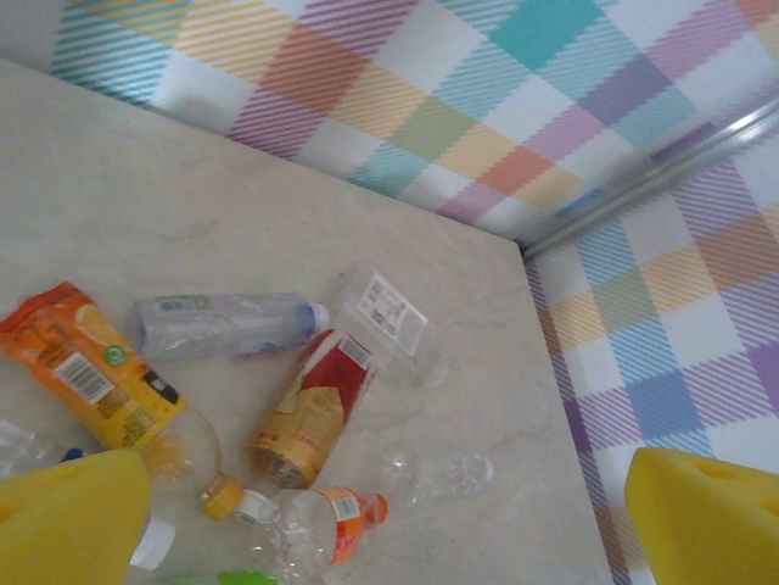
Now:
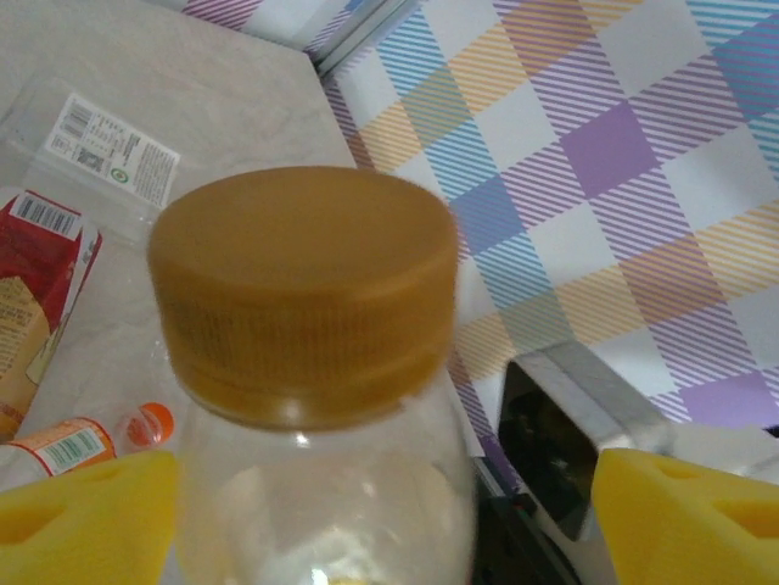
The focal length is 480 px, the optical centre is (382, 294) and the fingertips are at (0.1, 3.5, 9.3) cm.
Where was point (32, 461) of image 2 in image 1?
[329, 506]
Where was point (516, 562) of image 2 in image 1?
out of view
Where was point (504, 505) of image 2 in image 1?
out of view
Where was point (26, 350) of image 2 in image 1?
[331, 434]
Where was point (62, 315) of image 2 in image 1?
[350, 416]
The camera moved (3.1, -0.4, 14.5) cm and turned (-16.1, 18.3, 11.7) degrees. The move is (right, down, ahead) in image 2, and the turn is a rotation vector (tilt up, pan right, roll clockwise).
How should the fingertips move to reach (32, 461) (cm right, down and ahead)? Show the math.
Same point in image 1: (329, 506)
Lens distortion: small
Without the rotation = (329, 506) rotated by (16.1, -18.3, -11.7) degrees = (206, 390)
Parallax in x = 206 - 32 = 174 px
Pixels from centre = 206 - 382 = -176 px
Depth = (focal length * move right - pixels from centre * move ahead) / parallax = (480 * 3.1 - (-176) * 14.5) / 174 = (1488 - (-2552)) / 174 = 4040 / 174 = 23.2 cm
Right of the camera ≈ -17.2 cm
Down from the camera ≈ 8.2 cm
Offset = (right, down, depth) - fingertips = (-17.2, 8.2, 23.2) - (0.1, 3.5, 9.3) = (-17.3, 4.7, 13.9) cm
Is that point where the fingertips would close? no
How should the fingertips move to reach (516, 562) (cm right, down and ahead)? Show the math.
Same point in image 1: out of view, so can't triangulate
Depth ≈ 15.0 cm
Right of the camera = (x - centre x) * depth / focal length = (516 - 382) * 15.0 / 480 = 4.2 cm
Down from the camera = (y - centre y) * depth / focal length = (562 - 294) * 15.0 / 480 = 8.4 cm
Offset = (right, down, depth) - fingertips = (4.2, 8.4, 15.0) - (0.1, 3.5, 9.3) = (4.1, 4.9, 5.7) cm
Is that point where the fingertips would close? no
